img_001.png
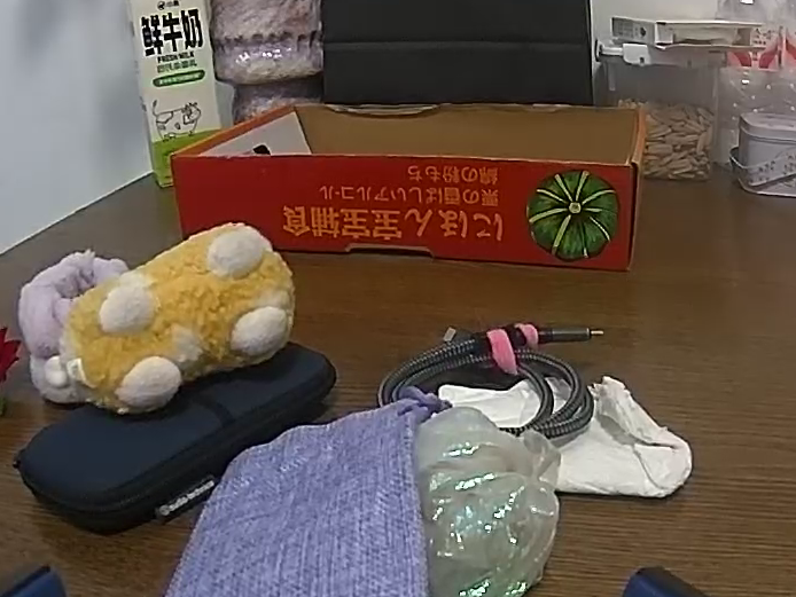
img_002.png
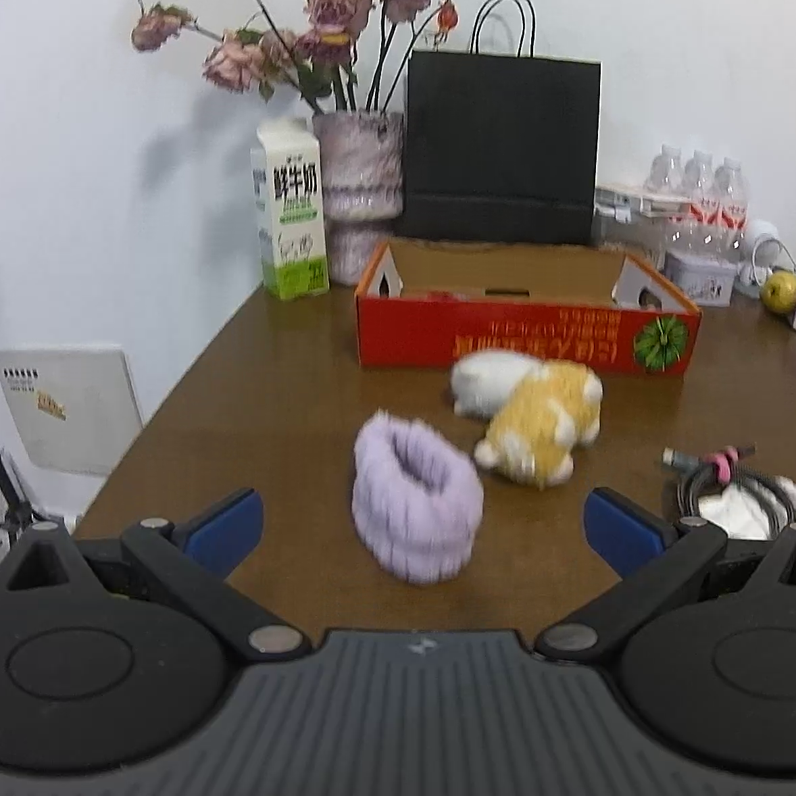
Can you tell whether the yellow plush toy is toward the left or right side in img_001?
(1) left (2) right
1
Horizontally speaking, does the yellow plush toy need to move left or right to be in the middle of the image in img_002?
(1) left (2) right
1
